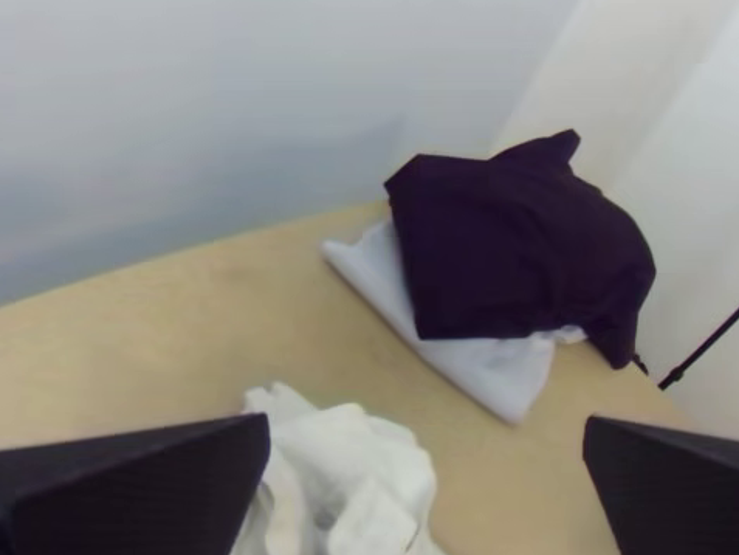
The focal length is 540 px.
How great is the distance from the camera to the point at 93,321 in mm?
327

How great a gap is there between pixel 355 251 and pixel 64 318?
0.23 m

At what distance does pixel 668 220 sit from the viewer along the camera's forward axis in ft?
5.13

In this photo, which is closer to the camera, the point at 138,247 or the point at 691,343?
the point at 138,247

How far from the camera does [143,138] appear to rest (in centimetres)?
44.4

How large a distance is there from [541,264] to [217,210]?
361 mm

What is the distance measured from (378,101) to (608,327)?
0.38 m

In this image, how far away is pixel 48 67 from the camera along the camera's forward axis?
1.086 feet

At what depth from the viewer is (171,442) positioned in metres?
0.07

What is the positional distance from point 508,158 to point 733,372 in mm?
1522

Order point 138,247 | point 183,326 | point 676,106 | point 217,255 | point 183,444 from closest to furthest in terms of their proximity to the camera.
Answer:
point 183,444 → point 183,326 → point 217,255 → point 138,247 → point 676,106

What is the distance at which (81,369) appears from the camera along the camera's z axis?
0.982 ft

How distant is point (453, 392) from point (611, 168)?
4.551ft

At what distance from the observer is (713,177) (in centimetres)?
141.4

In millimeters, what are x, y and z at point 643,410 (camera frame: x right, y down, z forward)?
(266, 130, 462)

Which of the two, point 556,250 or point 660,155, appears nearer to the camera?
point 556,250

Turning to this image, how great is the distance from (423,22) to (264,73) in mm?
207

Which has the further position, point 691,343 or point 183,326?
point 691,343

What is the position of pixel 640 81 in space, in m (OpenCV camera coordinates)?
(0.667, -0.501, 1.153)

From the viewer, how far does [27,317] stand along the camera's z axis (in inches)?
12.14

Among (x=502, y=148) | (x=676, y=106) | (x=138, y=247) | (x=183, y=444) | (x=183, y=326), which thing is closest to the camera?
(x=183, y=444)

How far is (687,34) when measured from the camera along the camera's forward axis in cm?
112.5

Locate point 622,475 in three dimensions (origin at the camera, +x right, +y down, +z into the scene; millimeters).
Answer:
(46, 36, 86)
